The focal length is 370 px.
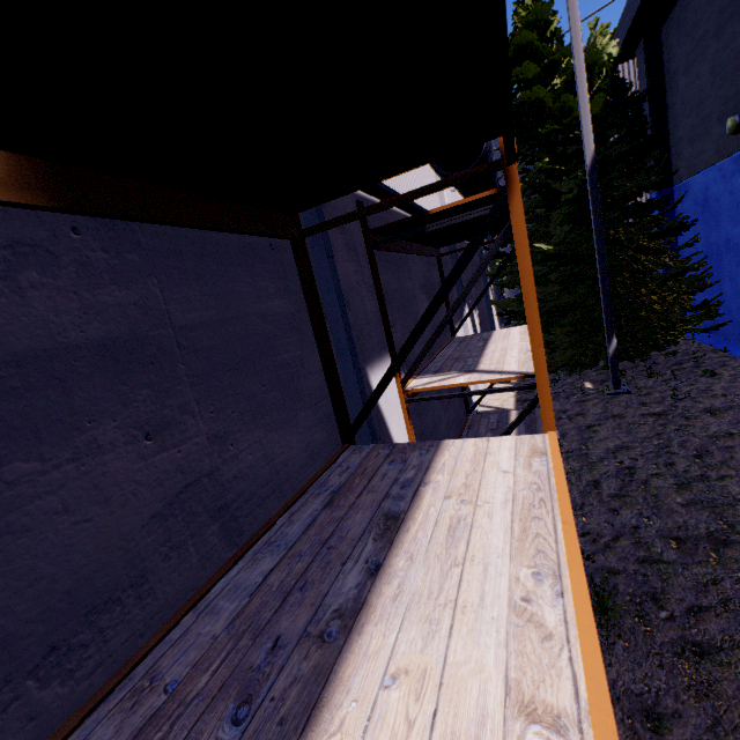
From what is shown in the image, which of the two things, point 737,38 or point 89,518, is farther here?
point 737,38

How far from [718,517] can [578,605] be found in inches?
192

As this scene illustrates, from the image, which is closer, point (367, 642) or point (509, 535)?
point (367, 642)

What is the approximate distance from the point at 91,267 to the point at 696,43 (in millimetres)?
15999

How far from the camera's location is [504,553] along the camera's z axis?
1.75 metres

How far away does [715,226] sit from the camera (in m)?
10.8

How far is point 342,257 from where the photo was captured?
12.5ft

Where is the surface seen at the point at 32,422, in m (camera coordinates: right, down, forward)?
(-1.36, 0.21, 1.50)

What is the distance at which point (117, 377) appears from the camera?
1820 millimetres

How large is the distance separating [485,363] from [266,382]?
382cm

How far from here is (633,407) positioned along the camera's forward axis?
26.8 ft

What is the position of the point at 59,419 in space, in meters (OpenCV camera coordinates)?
(-1.33, 0.21, 1.58)

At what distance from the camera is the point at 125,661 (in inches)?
66.1

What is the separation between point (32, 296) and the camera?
1.55 m

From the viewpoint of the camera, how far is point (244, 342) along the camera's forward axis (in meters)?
2.65

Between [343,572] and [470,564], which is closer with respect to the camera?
[470,564]

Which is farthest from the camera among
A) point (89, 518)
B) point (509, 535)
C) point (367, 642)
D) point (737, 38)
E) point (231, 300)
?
point (737, 38)

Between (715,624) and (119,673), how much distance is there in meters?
4.70

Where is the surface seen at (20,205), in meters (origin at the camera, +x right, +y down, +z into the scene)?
(-1.39, -0.65, 1.47)

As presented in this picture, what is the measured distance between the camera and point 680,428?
686cm

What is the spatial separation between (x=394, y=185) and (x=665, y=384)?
8.05 meters

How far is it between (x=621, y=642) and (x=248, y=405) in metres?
3.99

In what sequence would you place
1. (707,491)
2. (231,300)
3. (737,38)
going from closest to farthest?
(231,300) → (707,491) → (737,38)
